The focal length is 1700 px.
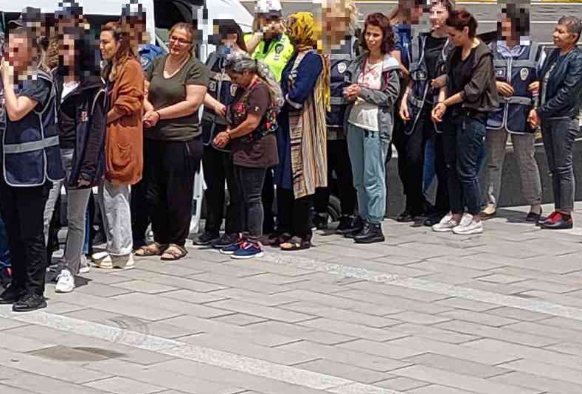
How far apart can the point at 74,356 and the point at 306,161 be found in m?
3.40

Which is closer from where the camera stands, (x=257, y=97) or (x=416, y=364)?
(x=416, y=364)

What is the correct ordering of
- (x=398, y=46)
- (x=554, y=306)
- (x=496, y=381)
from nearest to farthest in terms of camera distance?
(x=496, y=381) < (x=554, y=306) < (x=398, y=46)

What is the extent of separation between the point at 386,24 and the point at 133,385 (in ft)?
15.9

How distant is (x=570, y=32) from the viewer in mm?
13216

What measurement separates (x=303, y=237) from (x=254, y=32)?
160cm

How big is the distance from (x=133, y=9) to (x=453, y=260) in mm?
2965

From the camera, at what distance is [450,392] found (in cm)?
876

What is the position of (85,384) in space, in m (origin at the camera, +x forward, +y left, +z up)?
(8.55, 1.04, -0.95)

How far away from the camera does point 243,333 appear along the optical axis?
9810 millimetres

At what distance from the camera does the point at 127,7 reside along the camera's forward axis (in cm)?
1185

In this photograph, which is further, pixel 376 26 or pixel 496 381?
pixel 376 26

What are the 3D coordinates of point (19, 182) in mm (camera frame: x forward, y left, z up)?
(10070, 1622, 86)

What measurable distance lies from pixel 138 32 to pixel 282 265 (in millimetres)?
1937

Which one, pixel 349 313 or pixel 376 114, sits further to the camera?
pixel 376 114

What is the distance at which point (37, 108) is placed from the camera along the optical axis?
1005 centimetres

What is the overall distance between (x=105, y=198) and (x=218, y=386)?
304 centimetres

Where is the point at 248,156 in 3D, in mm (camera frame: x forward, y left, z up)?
(11881, 299, 287)

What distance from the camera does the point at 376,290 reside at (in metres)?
11.2

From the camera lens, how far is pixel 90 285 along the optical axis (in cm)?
1104

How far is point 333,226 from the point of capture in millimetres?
13467

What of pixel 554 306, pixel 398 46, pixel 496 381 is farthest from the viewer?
pixel 398 46

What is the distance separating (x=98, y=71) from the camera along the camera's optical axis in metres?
10.6
